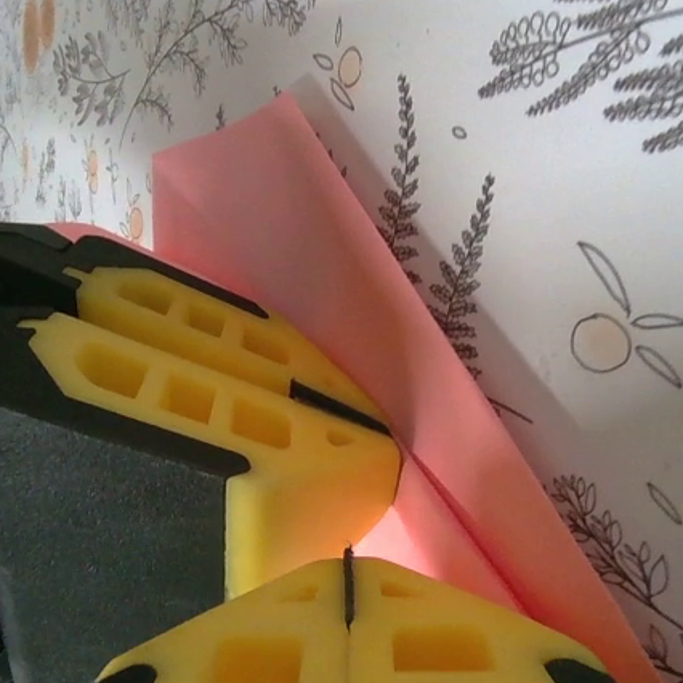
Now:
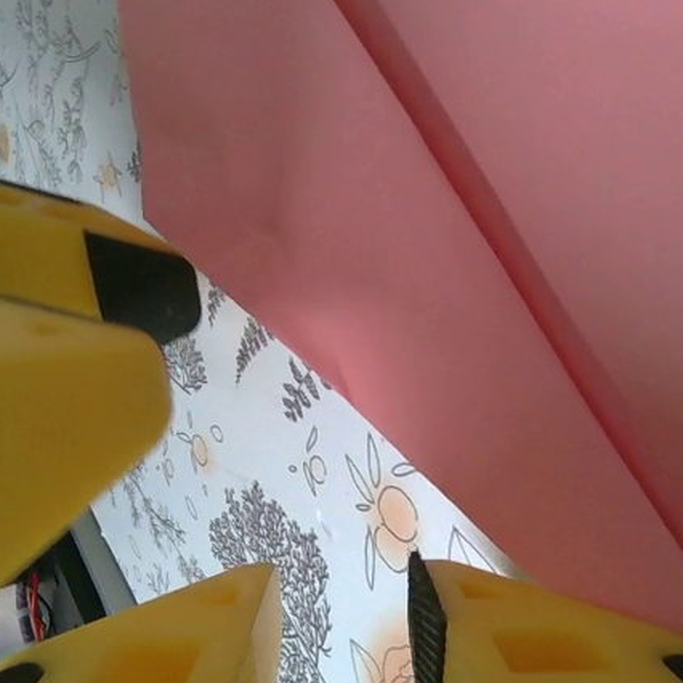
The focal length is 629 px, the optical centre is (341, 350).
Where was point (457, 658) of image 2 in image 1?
on the gripper
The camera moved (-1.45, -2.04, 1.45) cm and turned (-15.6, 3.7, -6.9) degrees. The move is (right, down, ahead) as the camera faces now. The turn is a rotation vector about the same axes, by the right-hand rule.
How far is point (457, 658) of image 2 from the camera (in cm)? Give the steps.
Same point in image 1: it moves with the camera, so can't triangulate
Estimated depth ≈ 6.4 cm
